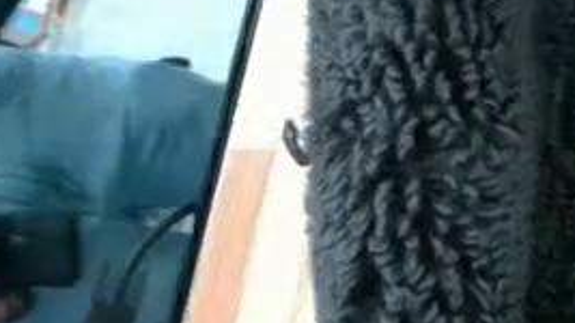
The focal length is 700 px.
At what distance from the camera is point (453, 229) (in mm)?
72

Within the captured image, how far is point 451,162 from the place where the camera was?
0.074 meters

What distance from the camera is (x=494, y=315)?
0.228ft

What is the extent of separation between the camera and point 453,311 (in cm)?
6.9

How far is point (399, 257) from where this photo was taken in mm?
71

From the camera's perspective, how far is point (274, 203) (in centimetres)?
24.2

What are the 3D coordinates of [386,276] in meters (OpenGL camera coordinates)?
(0.010, -0.012, -0.070)

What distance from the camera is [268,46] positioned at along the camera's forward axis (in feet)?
0.898

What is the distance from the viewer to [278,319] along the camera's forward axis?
0.221 metres

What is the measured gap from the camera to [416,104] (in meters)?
0.075
